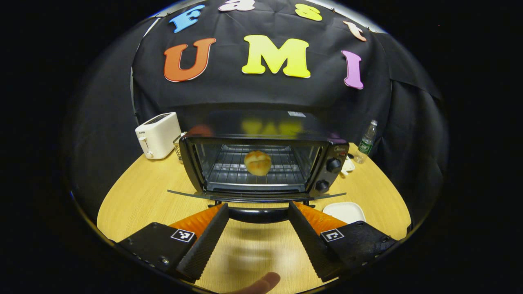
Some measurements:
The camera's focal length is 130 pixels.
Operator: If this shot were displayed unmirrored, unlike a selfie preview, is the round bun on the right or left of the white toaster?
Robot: right
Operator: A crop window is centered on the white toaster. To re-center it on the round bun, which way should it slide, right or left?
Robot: right
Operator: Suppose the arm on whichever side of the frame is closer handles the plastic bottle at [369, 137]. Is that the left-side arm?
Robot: no
